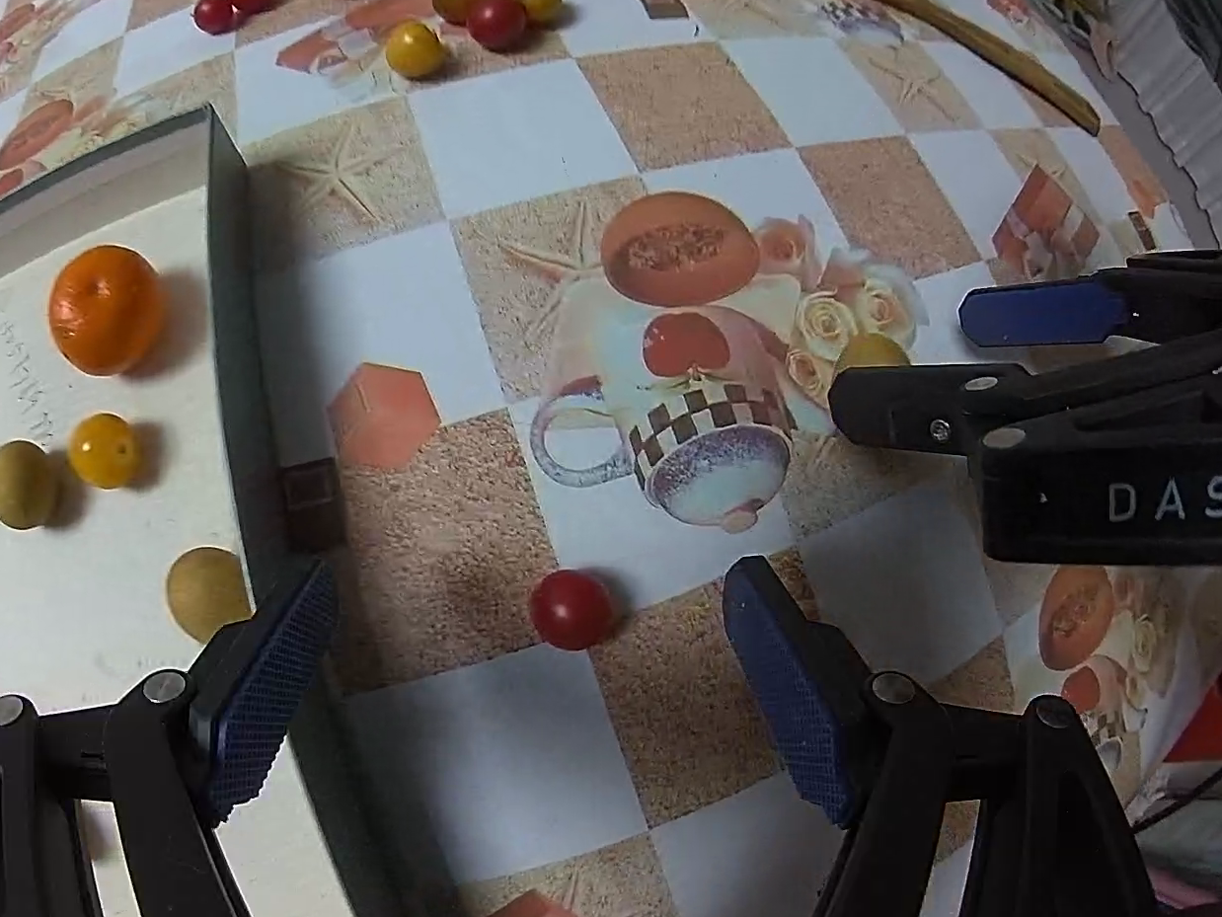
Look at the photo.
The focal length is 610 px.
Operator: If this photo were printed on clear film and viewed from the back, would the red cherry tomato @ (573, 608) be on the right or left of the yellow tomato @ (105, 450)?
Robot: Left.
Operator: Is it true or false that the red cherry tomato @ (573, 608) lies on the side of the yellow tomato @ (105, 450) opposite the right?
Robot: False.
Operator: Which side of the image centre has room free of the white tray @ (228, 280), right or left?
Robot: Right.
